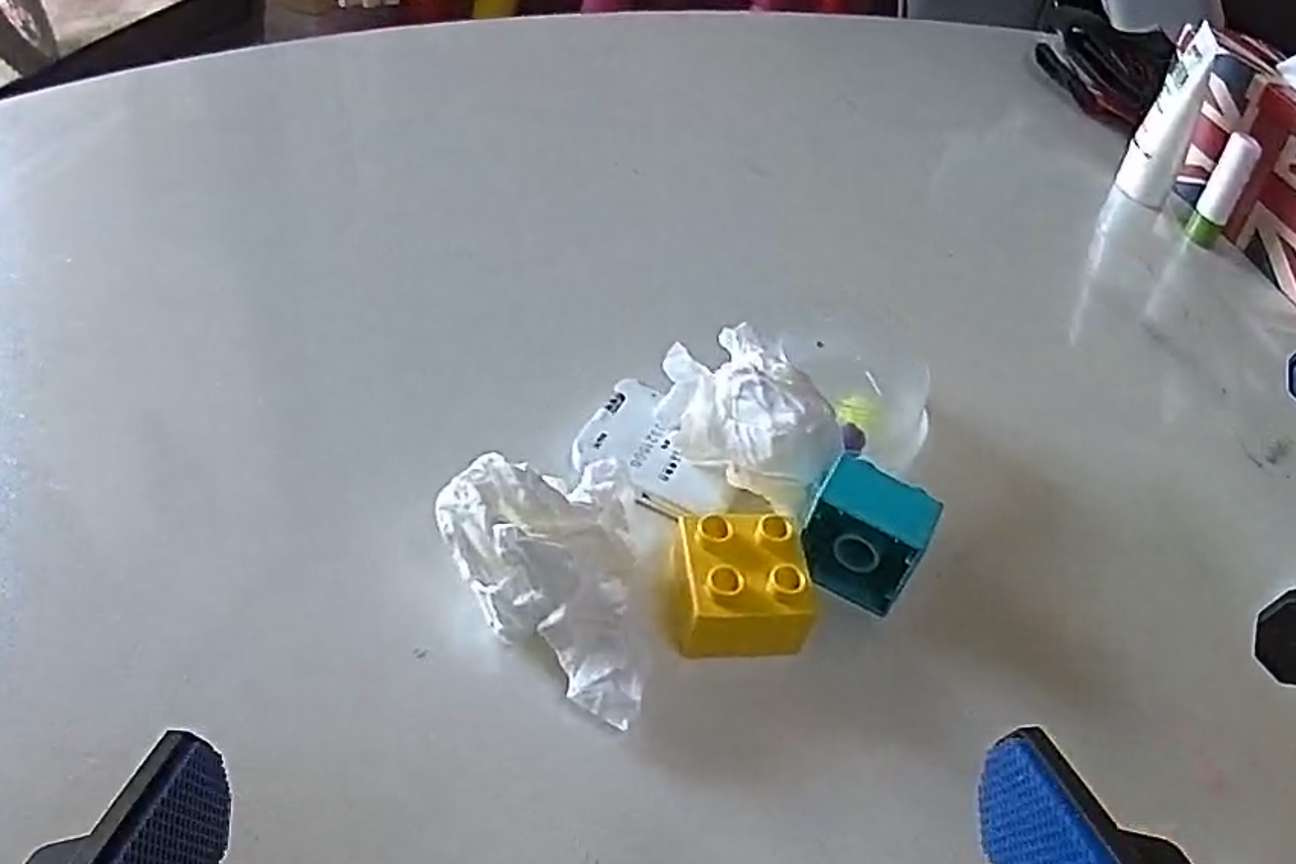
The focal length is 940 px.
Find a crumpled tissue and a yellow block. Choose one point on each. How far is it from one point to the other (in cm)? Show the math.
Crumpled tissue: pixel (540, 561), depth: about 20.9 cm
Yellow block: pixel (737, 582), depth: about 22.3 cm
Gap in the image plane: about 4.7 cm
Depth gap = 22.3 - 20.9 = 1.4 cm
Straight-line distance = sqrt(gap in the image plane^2 + depth gap^2) = sqrt(4.7^2 + 1.4^2) = 4.9 cm
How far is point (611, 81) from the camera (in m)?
0.439
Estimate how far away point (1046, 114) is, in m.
0.499
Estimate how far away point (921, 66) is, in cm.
51.3
